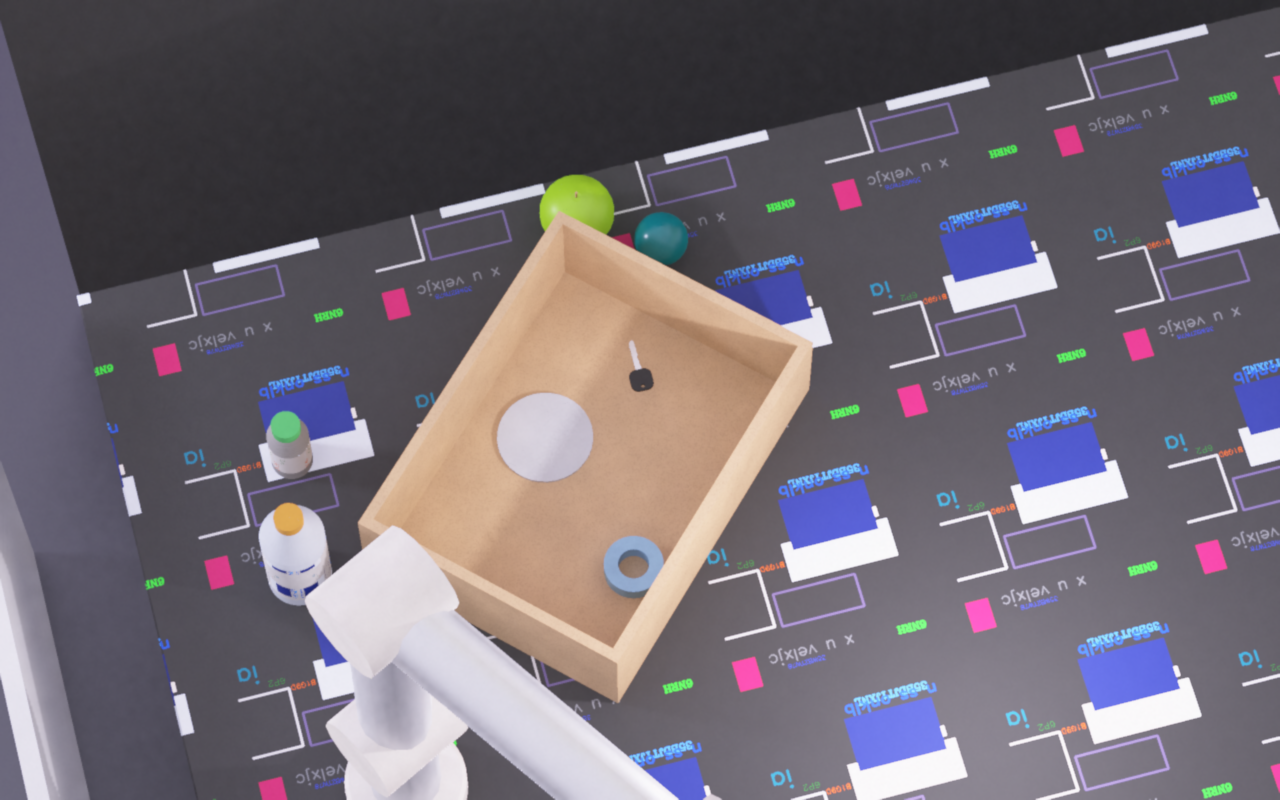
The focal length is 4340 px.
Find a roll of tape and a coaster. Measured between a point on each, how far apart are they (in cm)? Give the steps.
Roll of tape: pixel (628, 550), depth ≈ 444.3 cm
Coaster: pixel (545, 437), depth ≈ 450.7 cm
Difference in the image plane ≈ 14.4 cm
Depth difference = 450.7 − 444.3 = 6.4 cm
Straight-line distance = √(difference in the image plane² + depth difference²) = √(14.4² + 6.4²) = 15.8 cm
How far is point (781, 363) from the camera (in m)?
4.49
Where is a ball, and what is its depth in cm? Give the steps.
Position in the image: (661, 237)
Edge pixels: (639, 225), (685, 248)
Span in pixels = √((685 − 639)² + (248 − 225)²) = 51 px
Physical span ≈ 5.5 cm
Depth = focal length × physical span / span in pixels = 4340 × 5.5 / 51 = 468.0 cm
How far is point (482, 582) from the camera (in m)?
4.32
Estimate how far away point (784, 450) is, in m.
4.51
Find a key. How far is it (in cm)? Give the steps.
Position in the image: (639, 373)
Edge pixels: (631, 341), (644, 390)
Span in pixels = √((644 − 631)² + (390 − 341)²) = 51 px
Physical span ≈ 5.6 cm
Depth = focal length × physical span / span in pixels = 4340 × 5.6 / 51 = 476.5 cm
